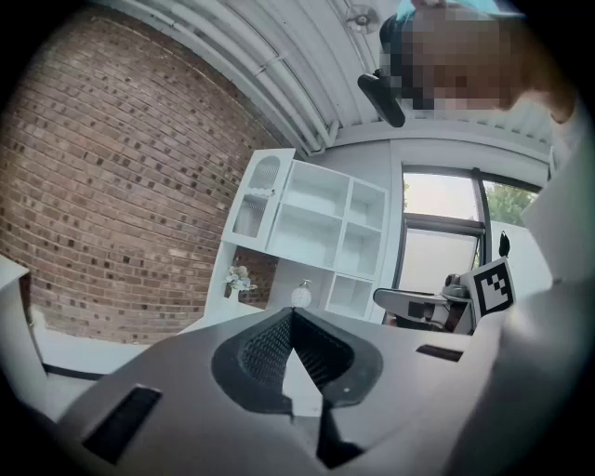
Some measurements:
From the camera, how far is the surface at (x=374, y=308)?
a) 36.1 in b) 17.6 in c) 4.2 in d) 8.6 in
a
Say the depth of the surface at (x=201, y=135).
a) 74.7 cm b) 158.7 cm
a
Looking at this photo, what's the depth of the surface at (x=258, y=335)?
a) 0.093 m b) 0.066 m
b
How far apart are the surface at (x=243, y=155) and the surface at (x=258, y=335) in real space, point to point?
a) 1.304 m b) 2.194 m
a
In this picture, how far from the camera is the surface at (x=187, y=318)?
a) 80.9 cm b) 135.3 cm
a
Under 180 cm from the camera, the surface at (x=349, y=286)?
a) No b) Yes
b
